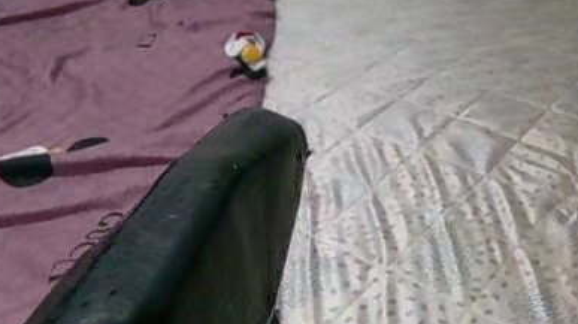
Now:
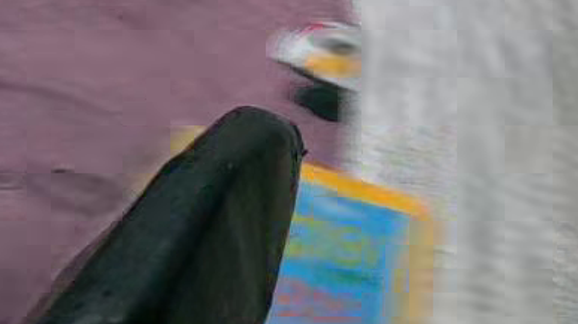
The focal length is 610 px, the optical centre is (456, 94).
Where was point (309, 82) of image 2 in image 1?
hidden
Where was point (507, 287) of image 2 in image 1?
out of view
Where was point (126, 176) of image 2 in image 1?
out of view
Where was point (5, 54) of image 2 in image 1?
out of view
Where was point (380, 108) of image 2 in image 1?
[304, 317]
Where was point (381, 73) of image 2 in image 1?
[301, 275]
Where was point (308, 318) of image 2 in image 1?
out of view
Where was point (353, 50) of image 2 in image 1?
hidden
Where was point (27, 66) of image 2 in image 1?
out of view
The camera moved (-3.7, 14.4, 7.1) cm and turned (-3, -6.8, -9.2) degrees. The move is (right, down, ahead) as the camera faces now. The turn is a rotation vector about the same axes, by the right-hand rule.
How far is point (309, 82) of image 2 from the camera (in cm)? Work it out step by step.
In image 1: hidden, so can't triangulate
Estimated depth ~ 49.2 cm
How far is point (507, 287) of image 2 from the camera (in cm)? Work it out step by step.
In image 1: out of view, so can't triangulate
Estimated depth ~ 37.1 cm
